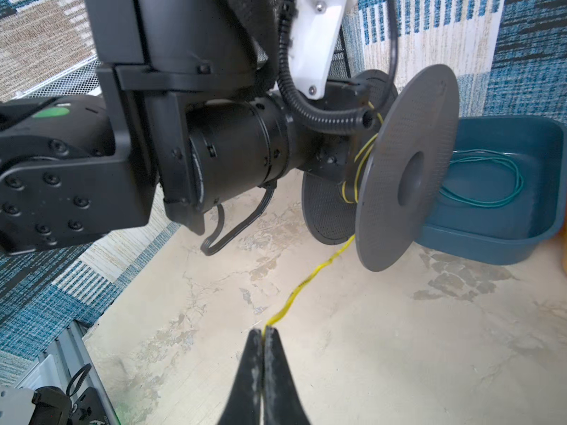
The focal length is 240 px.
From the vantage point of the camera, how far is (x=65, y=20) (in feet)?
1.46

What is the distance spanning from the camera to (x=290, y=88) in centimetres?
15.1

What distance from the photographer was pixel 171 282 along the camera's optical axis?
52.2cm

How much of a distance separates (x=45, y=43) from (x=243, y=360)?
0.68m

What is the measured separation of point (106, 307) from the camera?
1.987ft

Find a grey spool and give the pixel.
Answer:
(408,165)

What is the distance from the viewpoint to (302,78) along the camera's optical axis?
17.0 cm

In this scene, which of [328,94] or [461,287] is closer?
[328,94]

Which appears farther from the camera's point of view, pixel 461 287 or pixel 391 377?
pixel 461 287

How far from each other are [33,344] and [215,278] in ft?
1.49

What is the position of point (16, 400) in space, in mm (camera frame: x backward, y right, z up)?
(-239, -295, -194)

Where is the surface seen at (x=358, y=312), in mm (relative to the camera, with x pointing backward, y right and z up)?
(-358, 105, -135)

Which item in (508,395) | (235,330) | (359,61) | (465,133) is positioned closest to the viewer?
(508,395)

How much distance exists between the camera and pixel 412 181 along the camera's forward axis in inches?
11.40

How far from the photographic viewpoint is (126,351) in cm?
44.0

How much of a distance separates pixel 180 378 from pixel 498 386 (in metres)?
0.41

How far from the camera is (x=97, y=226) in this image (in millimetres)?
107
